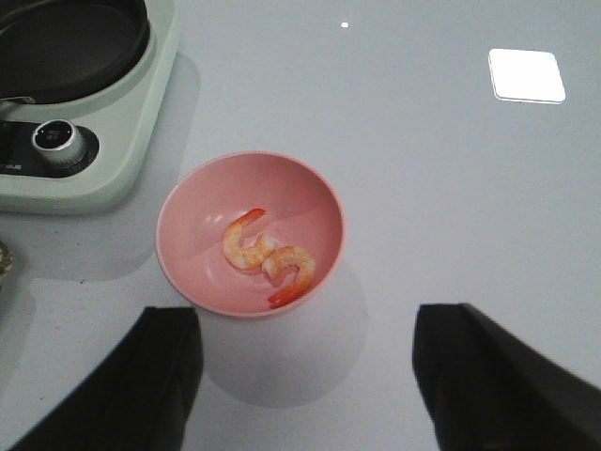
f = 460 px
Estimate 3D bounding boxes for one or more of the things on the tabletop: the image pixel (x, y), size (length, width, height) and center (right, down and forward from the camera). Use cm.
pink bowl: [302, 209], [13.2, 11.4, 5.8], [-3.6, 0.9, 36.2] cm

